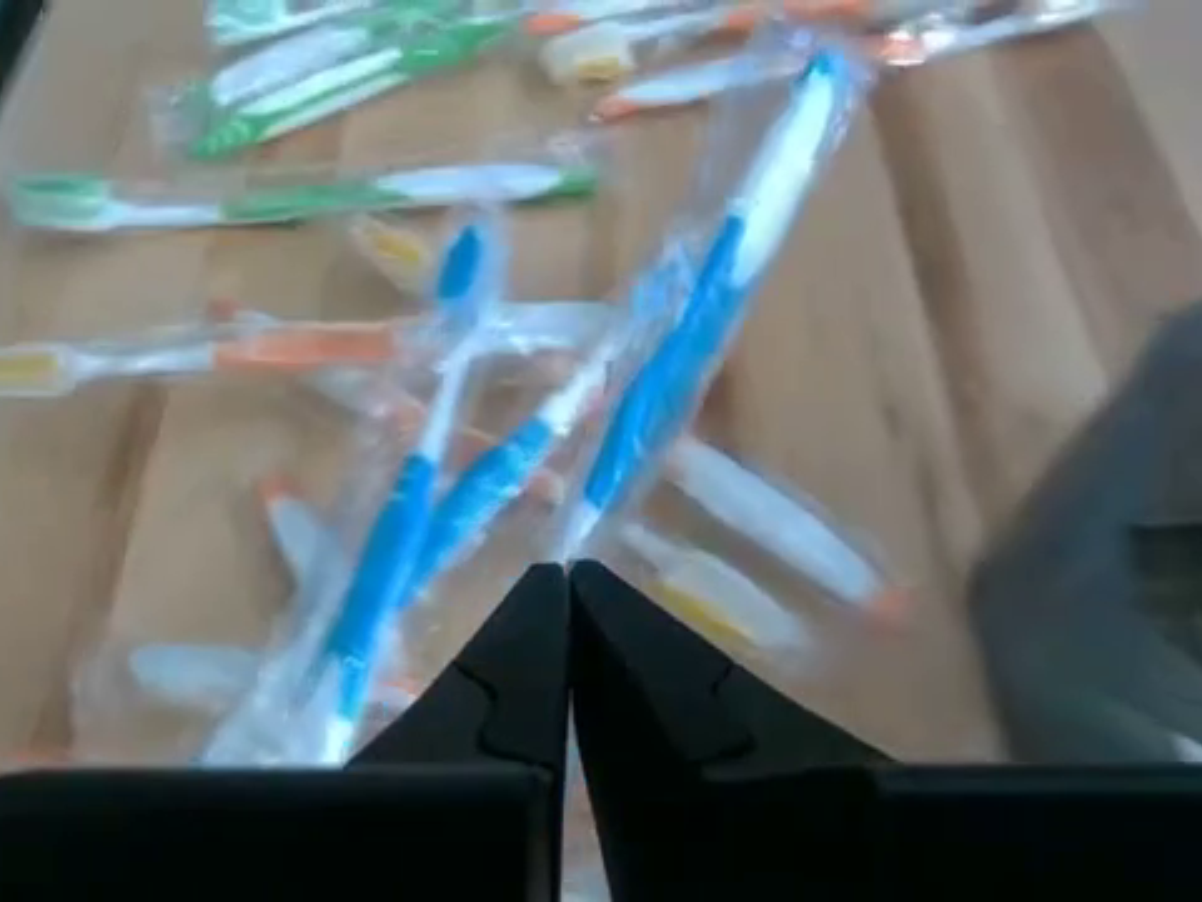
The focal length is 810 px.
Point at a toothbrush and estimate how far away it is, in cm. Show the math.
Position in the image: (63, 201)
Endpoints: (8, 204), (592, 191)
Size in the image = sqrt((592 - 8)^2 + (204 - 191)^2) = 584 px
True size: about 18.9 cm
Depth = focal length * true size / size in the image = 810 * 18.9 / 584 = 26.2 cm
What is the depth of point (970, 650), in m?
0.19
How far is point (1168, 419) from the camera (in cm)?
14.4
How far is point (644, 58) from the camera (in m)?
0.29
